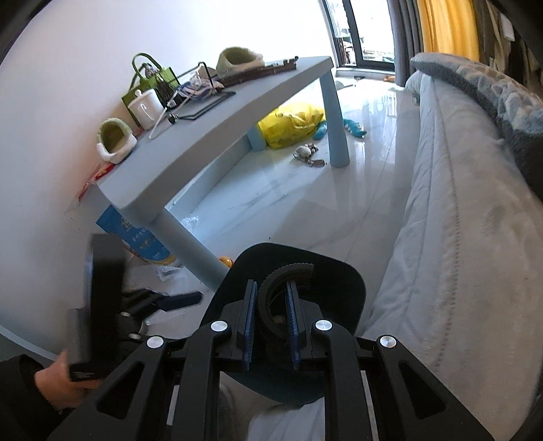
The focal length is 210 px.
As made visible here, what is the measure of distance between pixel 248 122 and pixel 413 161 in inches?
29.83

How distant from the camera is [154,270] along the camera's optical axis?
706 mm

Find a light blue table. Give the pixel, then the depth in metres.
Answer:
(202, 128), 0.327 metres

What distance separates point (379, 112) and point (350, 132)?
1.128ft

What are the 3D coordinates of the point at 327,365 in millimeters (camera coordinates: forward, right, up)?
(58, 19, -49)

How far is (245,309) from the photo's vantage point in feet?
0.292

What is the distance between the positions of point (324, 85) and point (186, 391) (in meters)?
0.775

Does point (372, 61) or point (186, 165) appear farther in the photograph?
point (372, 61)

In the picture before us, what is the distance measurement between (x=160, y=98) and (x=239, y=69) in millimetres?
268

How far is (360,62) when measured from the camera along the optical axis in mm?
1544

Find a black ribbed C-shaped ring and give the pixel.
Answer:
(284,273)

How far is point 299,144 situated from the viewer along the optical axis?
100.7cm

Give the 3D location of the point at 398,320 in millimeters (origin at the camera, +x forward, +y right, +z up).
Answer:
(143, 108, -84)

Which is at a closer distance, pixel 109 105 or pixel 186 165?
pixel 186 165

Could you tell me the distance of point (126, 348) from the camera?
0.107 m

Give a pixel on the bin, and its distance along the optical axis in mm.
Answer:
(340,291), 279 mm

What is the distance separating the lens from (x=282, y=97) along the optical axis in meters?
0.398

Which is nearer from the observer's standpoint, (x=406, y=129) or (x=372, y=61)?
(x=406, y=129)

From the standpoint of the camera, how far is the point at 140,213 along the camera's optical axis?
263mm

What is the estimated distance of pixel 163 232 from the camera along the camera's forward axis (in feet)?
1.046
